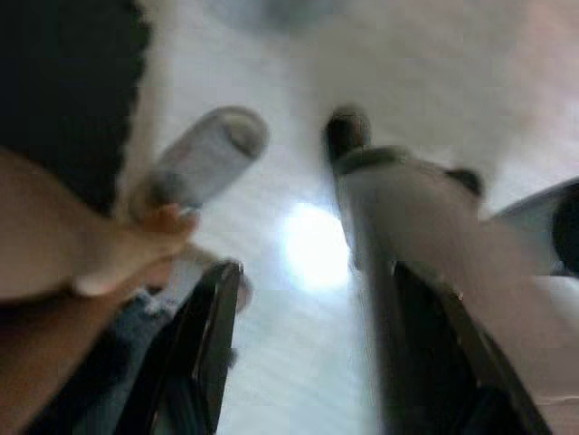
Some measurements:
The grey slipper is approximately 10.5 cm in width.
By my estimate, the grey slipper is 60.4 cm from the camera.
